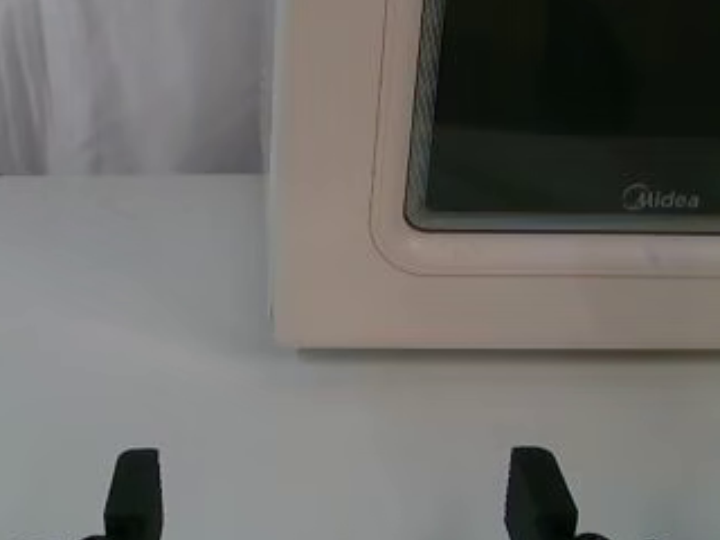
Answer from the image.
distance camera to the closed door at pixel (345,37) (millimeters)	339
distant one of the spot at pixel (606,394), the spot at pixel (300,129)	spot at pixel (606,394)
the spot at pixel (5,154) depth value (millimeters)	655
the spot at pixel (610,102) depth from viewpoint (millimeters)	374
